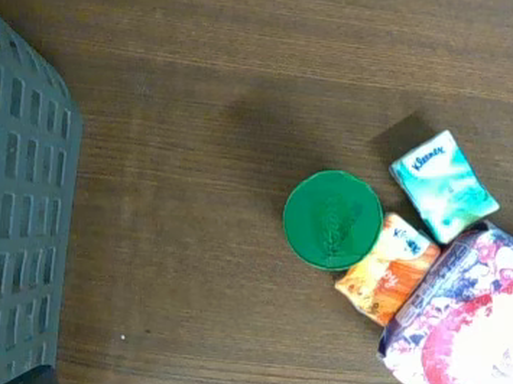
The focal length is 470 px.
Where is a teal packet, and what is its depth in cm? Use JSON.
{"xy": [432, 172], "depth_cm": 36.1}
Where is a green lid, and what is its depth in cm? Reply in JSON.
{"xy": [333, 212], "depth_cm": 30.9}
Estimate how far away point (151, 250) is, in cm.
39.7
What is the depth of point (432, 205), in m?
0.361
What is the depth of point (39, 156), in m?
0.332
